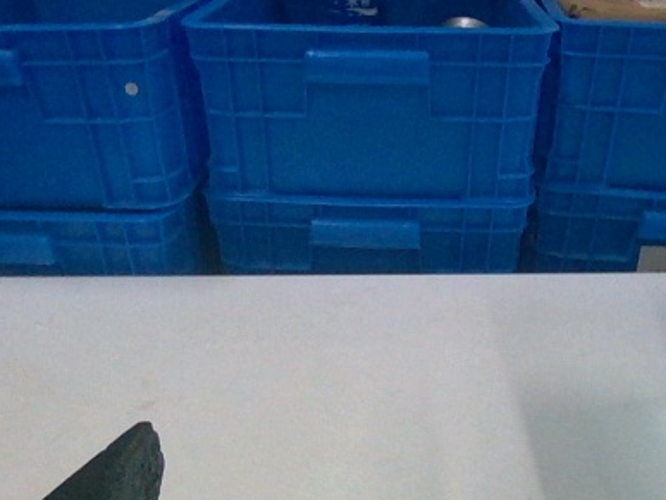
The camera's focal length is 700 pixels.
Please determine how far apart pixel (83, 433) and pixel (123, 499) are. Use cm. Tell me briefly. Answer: I get 41.3 cm.
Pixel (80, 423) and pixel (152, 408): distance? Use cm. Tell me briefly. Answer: Roughly 4.7 cm.
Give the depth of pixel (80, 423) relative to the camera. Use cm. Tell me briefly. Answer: The camera is 47.5 cm from pixel (80, 423).
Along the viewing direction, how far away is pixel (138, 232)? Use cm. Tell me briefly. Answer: 63.0 cm or so.
